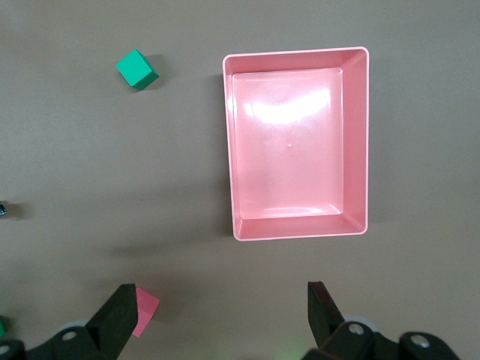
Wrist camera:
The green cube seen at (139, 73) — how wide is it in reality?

5.3 cm or so.

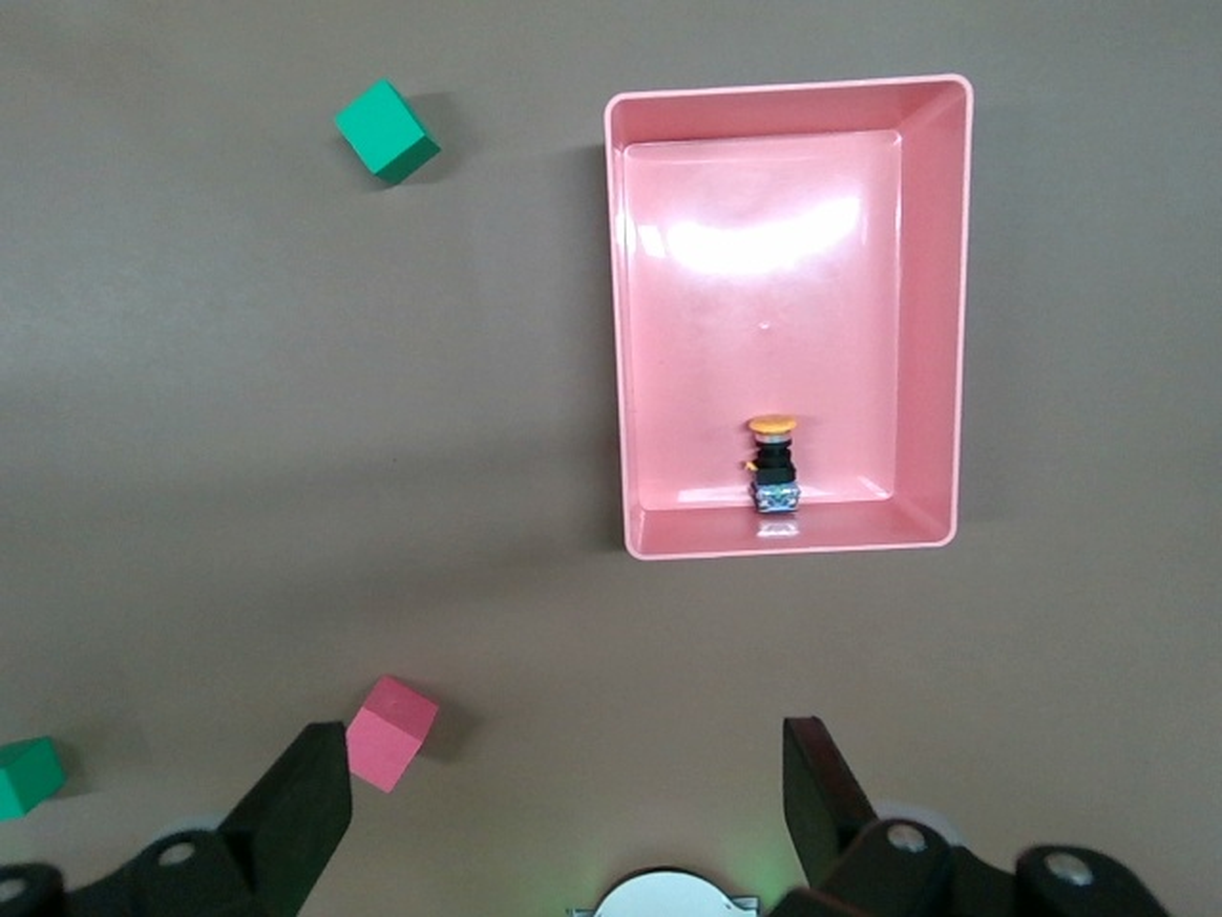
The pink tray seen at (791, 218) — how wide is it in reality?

25.6 cm or so.

